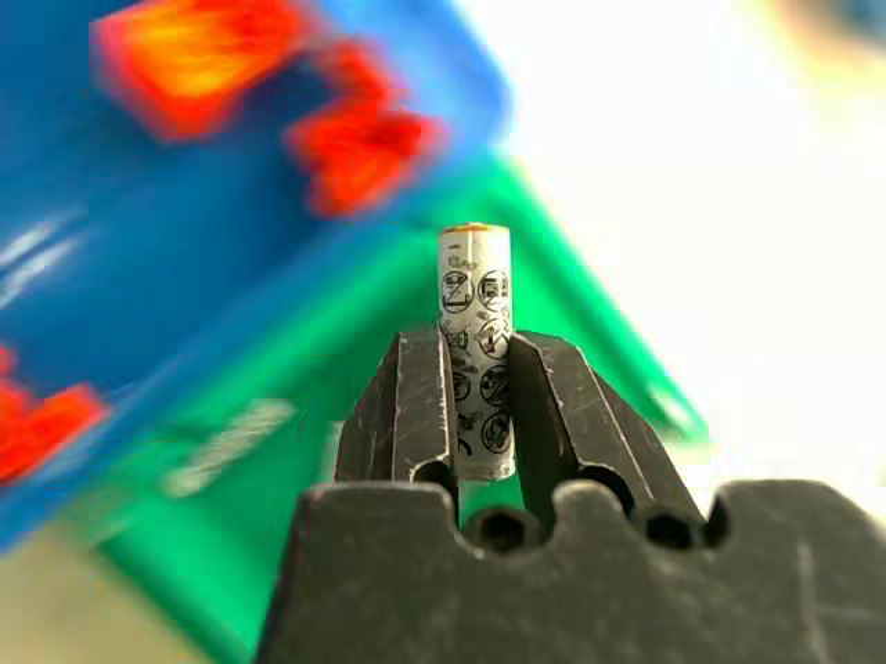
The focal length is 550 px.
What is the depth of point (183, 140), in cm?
18.9
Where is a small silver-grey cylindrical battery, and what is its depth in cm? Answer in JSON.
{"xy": [474, 354], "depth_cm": 10.3}
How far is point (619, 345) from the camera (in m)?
0.180
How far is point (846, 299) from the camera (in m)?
0.282
